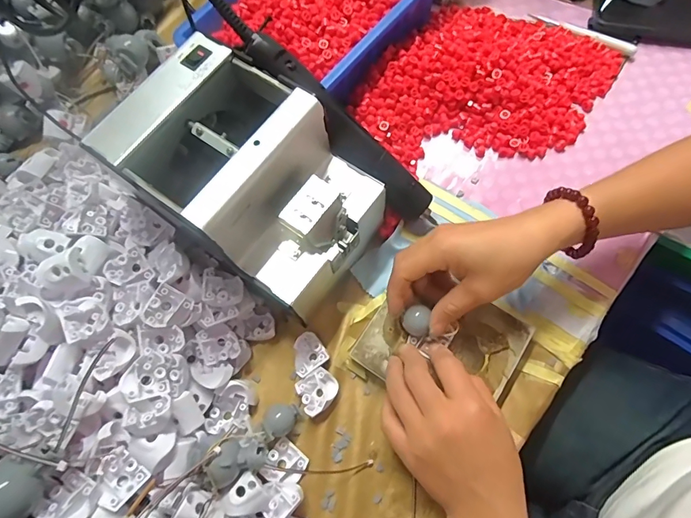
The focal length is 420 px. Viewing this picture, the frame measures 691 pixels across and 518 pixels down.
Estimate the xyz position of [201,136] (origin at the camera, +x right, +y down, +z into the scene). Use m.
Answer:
(-0.106, -0.090, 0.311)

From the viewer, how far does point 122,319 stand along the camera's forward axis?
0.331 metres

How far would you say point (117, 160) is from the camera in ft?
0.956

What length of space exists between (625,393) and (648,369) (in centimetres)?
5.6

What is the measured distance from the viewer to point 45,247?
339 mm

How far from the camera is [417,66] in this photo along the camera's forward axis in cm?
44.3

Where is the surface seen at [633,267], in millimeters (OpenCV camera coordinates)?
(258, 8, 379)

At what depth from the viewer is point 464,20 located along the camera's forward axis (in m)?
0.492

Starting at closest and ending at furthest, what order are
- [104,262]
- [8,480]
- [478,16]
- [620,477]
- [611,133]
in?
[8,480] → [104,262] → [620,477] → [611,133] → [478,16]

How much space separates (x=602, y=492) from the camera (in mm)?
387

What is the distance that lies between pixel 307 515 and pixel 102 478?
15.2cm

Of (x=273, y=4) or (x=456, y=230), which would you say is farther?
(x=273, y=4)

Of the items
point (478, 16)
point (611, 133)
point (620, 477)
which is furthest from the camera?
point (478, 16)

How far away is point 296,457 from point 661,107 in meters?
0.495

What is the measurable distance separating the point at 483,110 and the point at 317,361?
30.2 centimetres

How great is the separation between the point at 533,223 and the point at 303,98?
183 millimetres

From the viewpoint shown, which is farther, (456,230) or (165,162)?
(165,162)

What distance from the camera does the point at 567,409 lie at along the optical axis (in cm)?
39.7

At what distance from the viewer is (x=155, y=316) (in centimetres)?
32.8

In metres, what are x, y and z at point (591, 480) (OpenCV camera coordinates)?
(0.232, 0.209, 0.400)

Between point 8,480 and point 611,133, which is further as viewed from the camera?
point 611,133

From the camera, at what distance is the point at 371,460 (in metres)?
0.342

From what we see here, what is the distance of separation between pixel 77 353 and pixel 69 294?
45 mm
